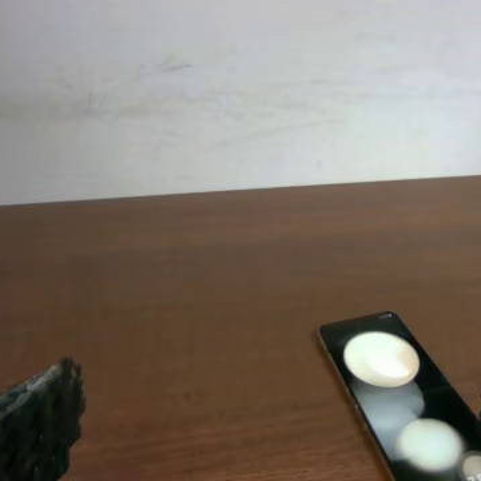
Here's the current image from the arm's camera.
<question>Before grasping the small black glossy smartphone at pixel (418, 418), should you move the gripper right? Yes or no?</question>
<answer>Yes</answer>
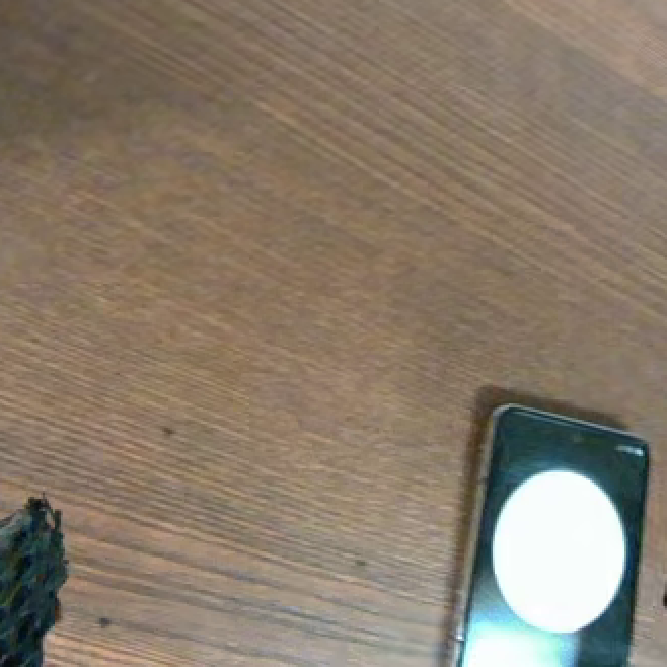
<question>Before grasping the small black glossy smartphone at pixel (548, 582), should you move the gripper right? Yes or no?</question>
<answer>Yes</answer>
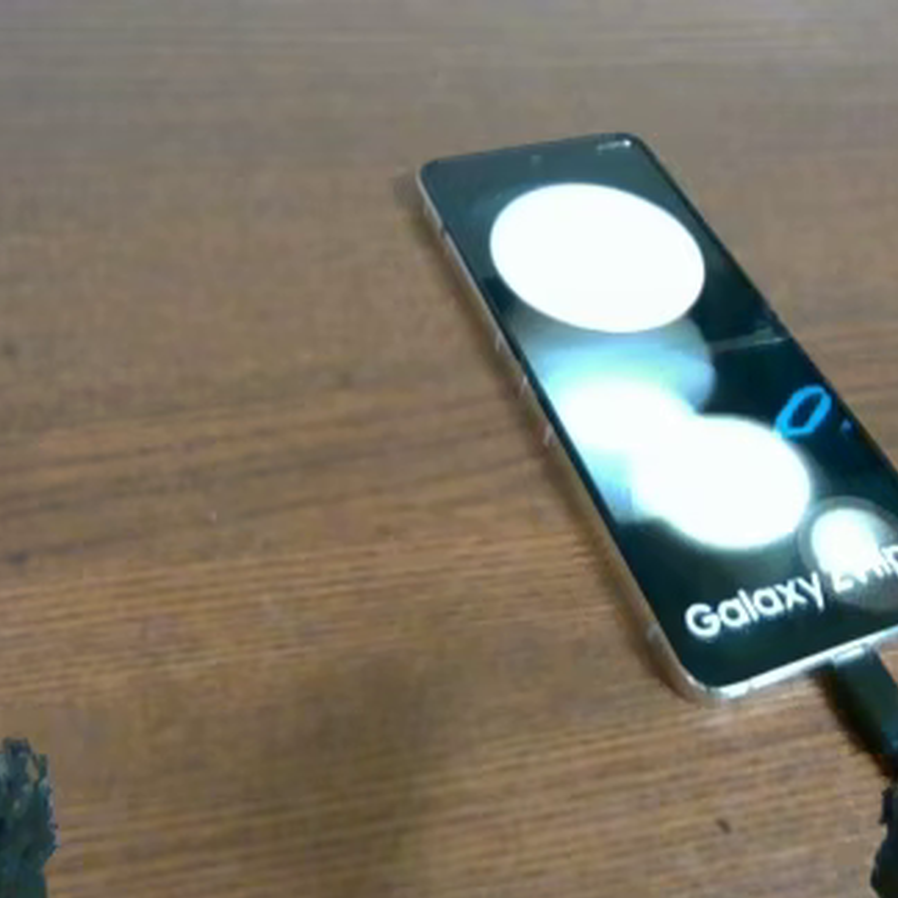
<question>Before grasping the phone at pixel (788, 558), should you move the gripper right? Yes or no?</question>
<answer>Yes</answer>
